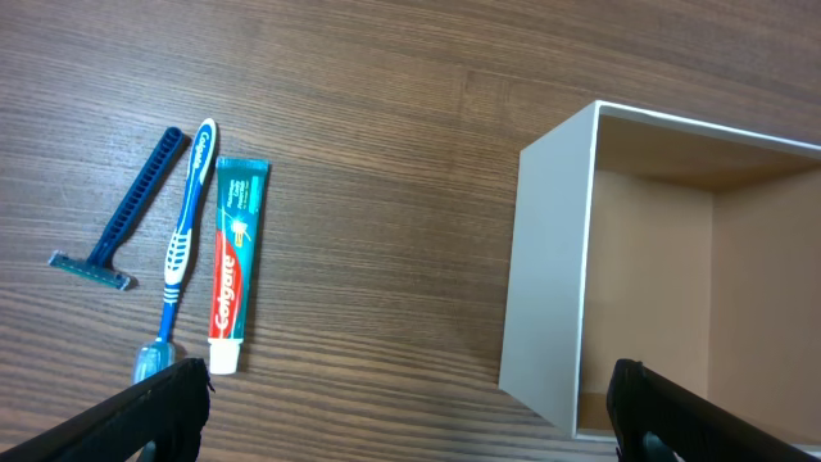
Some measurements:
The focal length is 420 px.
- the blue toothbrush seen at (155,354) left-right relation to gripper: Left
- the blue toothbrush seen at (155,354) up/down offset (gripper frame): Down by 0.112 m
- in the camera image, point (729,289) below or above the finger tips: Above
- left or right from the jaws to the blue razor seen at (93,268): Left
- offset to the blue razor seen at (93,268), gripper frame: Left by 0.198 m, then down by 0.062 m, then forward by 0.150 m
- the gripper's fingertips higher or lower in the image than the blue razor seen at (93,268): Lower
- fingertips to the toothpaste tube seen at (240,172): 0.237 m
